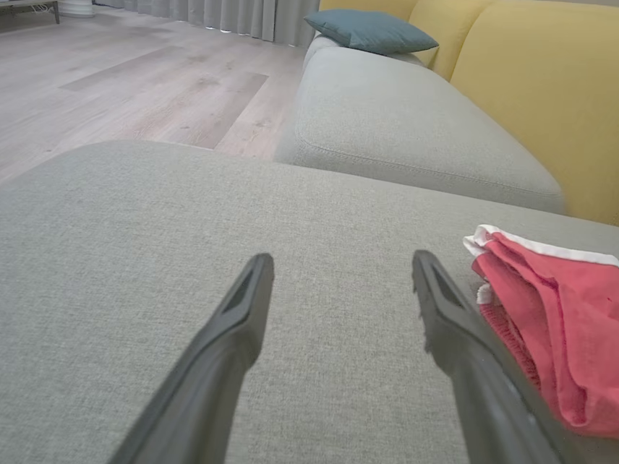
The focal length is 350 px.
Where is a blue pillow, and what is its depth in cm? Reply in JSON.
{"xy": [370, 29], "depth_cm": 154.0}
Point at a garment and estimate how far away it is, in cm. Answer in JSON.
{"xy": [572, 318], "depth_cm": 19.1}
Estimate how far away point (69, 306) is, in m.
0.208
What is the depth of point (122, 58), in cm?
191.5
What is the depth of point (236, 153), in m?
1.240
